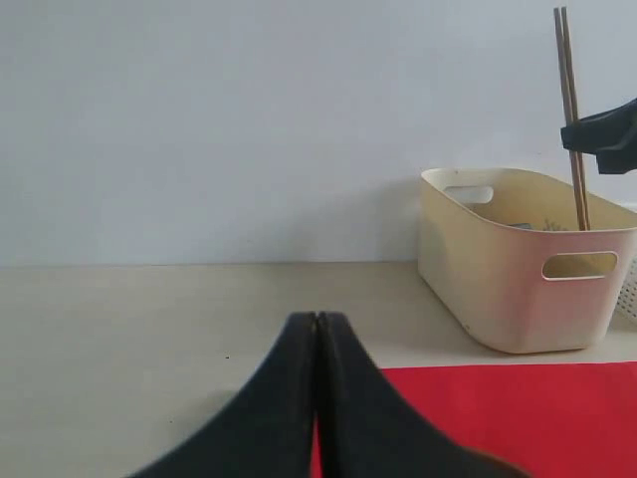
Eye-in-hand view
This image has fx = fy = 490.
Question: Determine whether the spot at column 148, row 167 is positioned at a distance of less than 0.4 m from the camera. (Y/N)
Answer: N

Question: How far does the camera sit from the spot at column 131, row 365? Round it.
Answer: It's about 0.48 m away.

Question: What is the Euclidean distance between the spot at column 171, row 270 and the spot at column 148, row 167? Round it.
Answer: That's roughly 0.14 m.

Question: distance from camera to the spot at column 507, row 303? Round it.
Answer: About 0.49 m.

